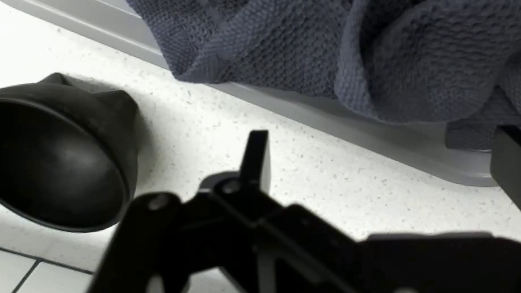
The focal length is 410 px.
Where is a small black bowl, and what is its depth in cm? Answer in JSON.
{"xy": [43, 159], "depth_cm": 32.6}
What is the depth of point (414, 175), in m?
0.31
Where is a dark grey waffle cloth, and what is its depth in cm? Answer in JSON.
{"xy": [255, 17], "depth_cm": 21.2}
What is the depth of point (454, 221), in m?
0.33
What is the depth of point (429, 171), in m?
0.28
